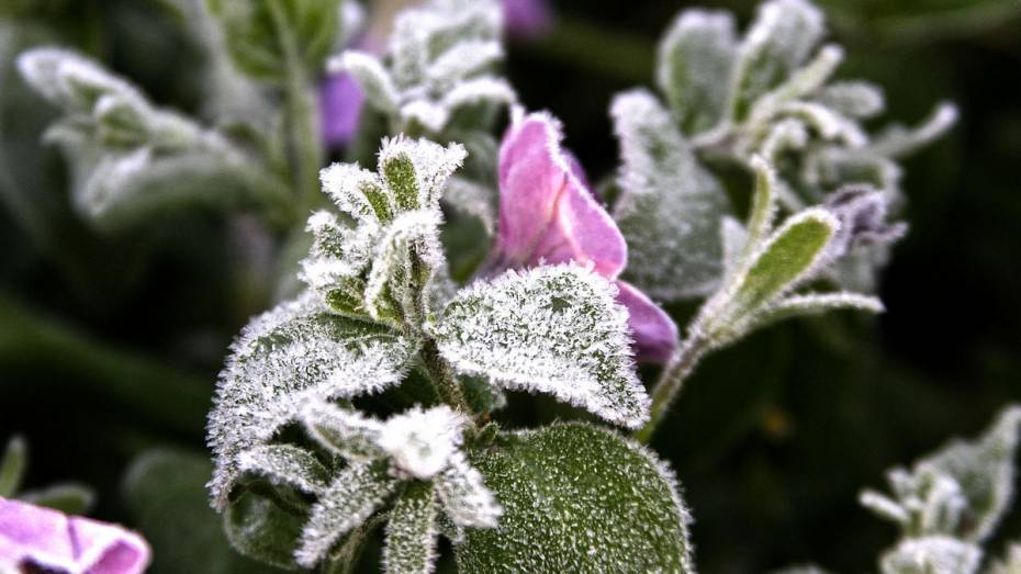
From the viewpoint of this photo, the point at (841, 428) is 30 centimetres away.
The camera is separated from the pink flower at pixel (565, 225) by 19 centimetres.
The nearer to the camera, of the small leaf cluster at pixel (134, 145) and the point at (928, 1), is the small leaf cluster at pixel (134, 145).
